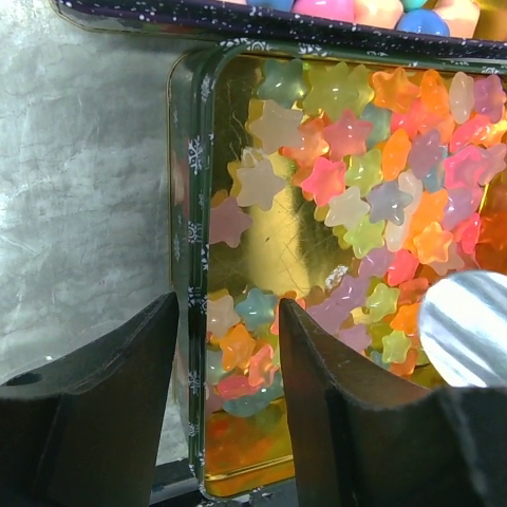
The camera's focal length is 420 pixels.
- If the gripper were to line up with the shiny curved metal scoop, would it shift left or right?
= right
